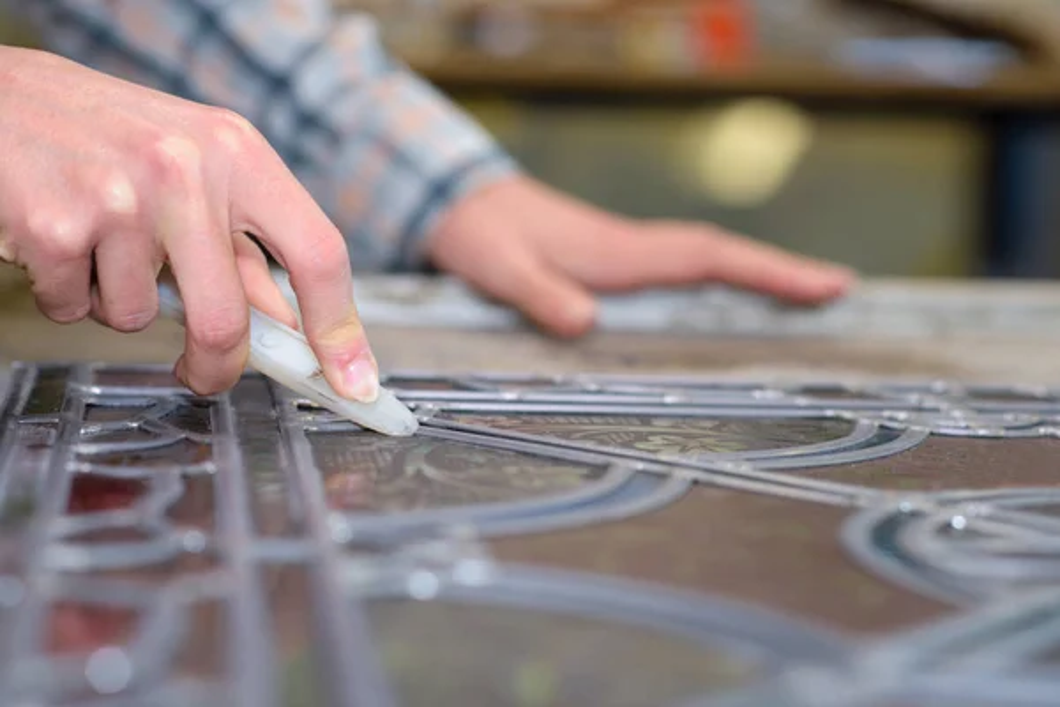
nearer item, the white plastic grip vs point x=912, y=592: point x=912, y=592
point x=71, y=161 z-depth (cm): 65.4
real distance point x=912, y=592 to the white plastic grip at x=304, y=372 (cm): 25.6
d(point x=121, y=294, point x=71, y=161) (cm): 5.2
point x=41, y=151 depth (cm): 65.6
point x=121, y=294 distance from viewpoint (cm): 67.7
